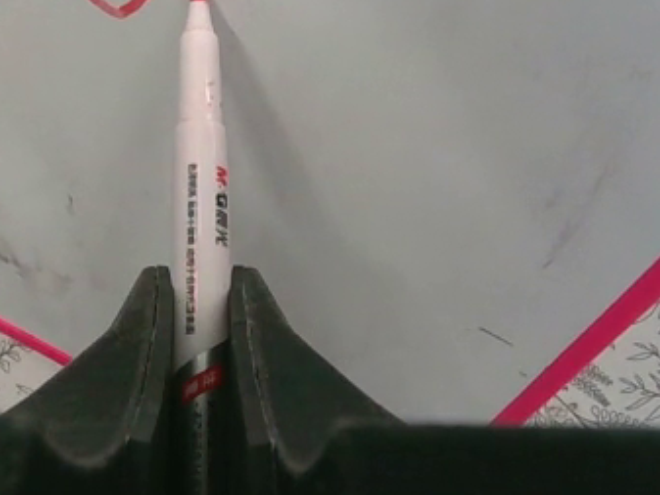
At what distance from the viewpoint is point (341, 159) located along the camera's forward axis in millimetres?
167

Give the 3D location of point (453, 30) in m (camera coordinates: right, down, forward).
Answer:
(0.022, -0.040, 0.143)

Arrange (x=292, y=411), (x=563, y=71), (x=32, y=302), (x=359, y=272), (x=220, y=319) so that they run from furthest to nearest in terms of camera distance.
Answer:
(x=32, y=302)
(x=359, y=272)
(x=563, y=71)
(x=220, y=319)
(x=292, y=411)

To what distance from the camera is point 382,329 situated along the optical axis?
0.649ft

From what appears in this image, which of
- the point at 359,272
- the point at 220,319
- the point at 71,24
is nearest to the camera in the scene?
the point at 220,319

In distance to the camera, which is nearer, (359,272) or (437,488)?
(437,488)

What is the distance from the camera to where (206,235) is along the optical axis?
12.9 cm

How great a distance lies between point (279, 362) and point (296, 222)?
0.085 meters

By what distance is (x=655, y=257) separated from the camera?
6.43 inches

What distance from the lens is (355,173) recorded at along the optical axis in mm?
169

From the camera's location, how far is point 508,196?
0.533ft

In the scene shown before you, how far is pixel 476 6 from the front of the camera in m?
0.139

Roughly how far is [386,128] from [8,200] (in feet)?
0.372

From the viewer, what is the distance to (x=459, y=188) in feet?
0.538

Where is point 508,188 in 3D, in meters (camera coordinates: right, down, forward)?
(0.035, -0.012, 0.161)

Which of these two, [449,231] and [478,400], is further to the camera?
[478,400]

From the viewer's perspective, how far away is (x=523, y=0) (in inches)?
5.36

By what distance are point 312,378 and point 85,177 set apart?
0.120m

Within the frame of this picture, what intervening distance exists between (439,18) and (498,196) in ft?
0.132

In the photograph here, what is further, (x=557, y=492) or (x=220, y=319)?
(x=220, y=319)

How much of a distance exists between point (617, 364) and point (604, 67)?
0.490 ft

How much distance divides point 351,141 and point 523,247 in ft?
0.139

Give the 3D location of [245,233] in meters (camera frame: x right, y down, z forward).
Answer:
(-0.021, -0.003, 0.189)
